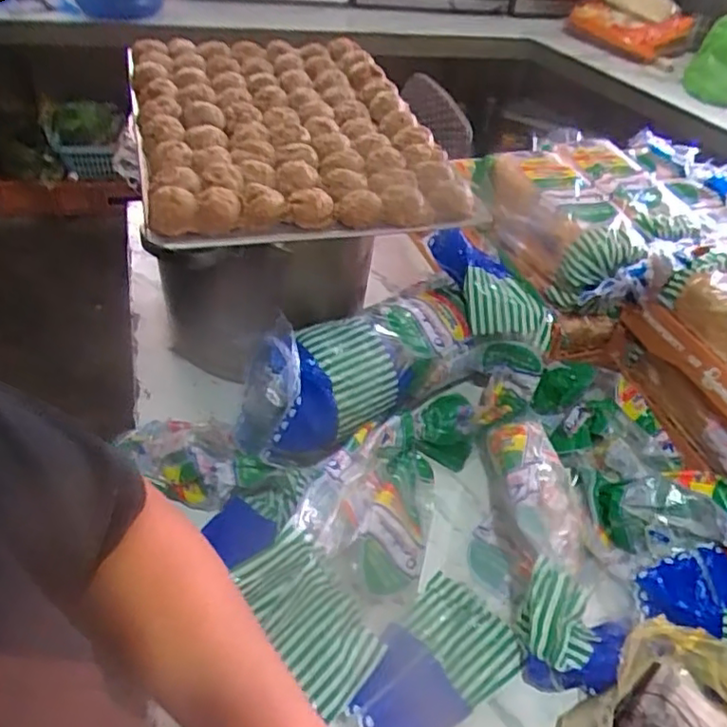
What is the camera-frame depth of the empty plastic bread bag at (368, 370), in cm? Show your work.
Opposite edges: (237, 438), (459, 290)
True size parallel to the image plane ≈ 31.4 cm
Size in pixels = √((459 - 237)² + (438 - 290)²) = 267 px
Focal length ≈ 630 px
Distance = focal length × true size / size in pixels = 630 × 31.4 / 267 = 74.1 cm
